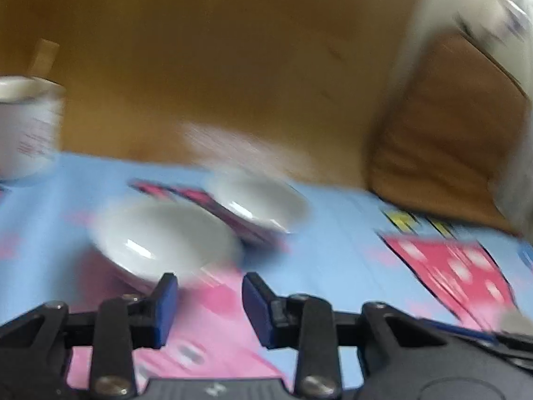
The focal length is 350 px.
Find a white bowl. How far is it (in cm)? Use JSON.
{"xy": [148, 236], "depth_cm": 24.9}
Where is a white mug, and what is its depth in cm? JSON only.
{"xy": [15, 113], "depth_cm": 26.2}
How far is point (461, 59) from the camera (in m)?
0.402
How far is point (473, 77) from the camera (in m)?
0.419
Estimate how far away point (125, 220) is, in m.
0.239
